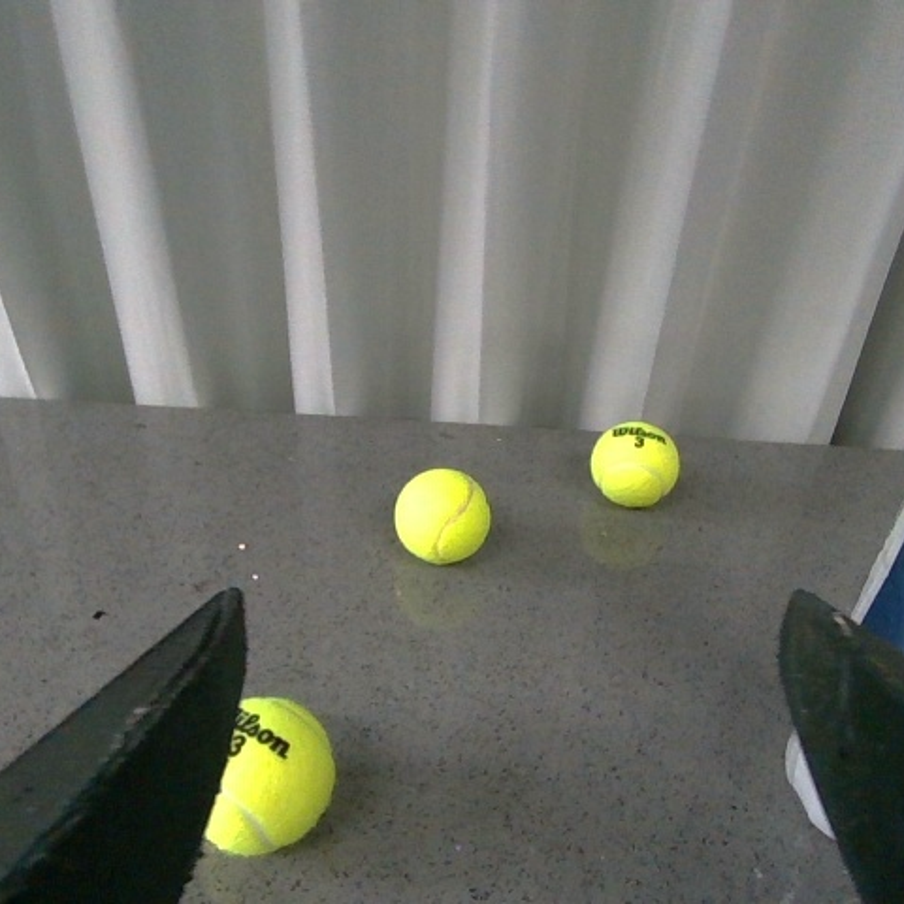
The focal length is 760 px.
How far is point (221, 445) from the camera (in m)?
0.650
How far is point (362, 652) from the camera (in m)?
0.448
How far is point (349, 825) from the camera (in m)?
0.351
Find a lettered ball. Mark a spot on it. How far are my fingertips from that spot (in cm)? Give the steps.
Where the fingertips would meet: at (504, 621), depth ≈ 10.2 cm
Lettered ball: at (633, 462), depth ≈ 57.0 cm
Ahead = object depth - fingertip depth = 57.0 - 10.2 = 46.8 cm
Right of the fingertips ≈ 13.9 cm
Down from the fingertips ≈ -2.2 cm
Straight-line distance = sqrt(ahead^2 + right^2 + down^2) = sqrt(46.8^2 + 13.9^2 + (-2.2)^2) = 48.9 cm
